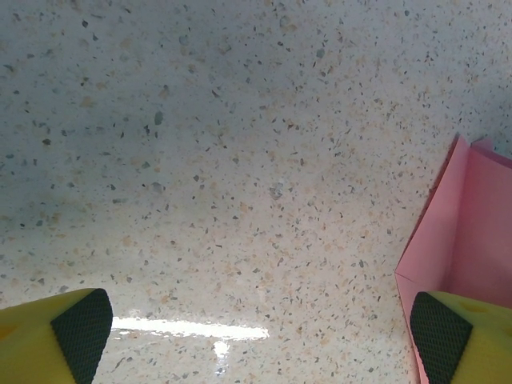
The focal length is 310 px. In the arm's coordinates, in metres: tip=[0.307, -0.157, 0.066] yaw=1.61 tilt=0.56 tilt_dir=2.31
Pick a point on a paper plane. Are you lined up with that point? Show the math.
Paper plane: pixel (472, 232)
Going straight down, the gripper lands at: (208, 251)
Error right in the image ≈ 0.172 m
Error up in the image ≈ -0.006 m, ignoring height (the point only appears above the landing spot because of the viewpoint)
Image right, in the arm's axes = (cos(yaw), sin(yaw)) = (cos(1.61), sin(1.61)) = (-0.039, 0.999)
Image up, in the arm's axes = (-sin(yaw), cos(yaw)) = (-0.999, -0.039)
Move = error right × image right + error up × image up = 0.172 × (-0.039, 0.999) + (-0.006) × (-0.999, -0.039) = (-0.001, 0.172) m
Target = tip + move = (0.307, -0.157) + (-0.001, 0.172) = (0.306, 0.015) m
Distance to move = √((-0.001)² + 0.172²) = 0.172 m
Lined up (within 0.02 m)? 0.172 ≥ 0.02, so no
